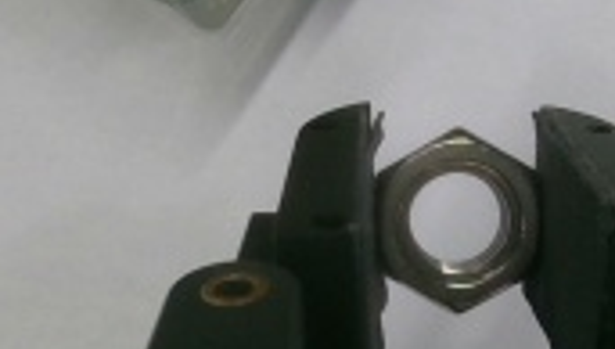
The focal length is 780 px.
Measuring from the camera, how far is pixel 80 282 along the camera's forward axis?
0.18m

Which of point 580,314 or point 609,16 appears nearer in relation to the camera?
point 580,314

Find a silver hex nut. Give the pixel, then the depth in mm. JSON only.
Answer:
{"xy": [458, 217], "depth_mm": 172}

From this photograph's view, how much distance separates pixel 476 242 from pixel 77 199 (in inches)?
3.47

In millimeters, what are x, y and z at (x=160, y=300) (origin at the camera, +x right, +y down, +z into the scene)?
(-32, 28, 174)

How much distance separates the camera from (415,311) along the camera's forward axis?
0.17m

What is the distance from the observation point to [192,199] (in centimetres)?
17.6

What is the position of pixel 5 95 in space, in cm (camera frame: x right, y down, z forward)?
(-6.5, -1.7, 18.3)

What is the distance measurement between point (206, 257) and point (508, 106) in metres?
0.07

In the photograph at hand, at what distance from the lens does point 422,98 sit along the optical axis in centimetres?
17.5

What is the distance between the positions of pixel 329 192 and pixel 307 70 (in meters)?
0.09

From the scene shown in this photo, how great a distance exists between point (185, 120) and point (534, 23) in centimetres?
8.1

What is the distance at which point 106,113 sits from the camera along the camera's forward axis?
0.18m

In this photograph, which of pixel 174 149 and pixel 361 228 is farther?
pixel 174 149

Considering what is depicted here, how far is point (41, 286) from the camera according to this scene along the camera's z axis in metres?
0.18

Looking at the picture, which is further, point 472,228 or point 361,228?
point 472,228

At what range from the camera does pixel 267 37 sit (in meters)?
0.18

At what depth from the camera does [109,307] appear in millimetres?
175
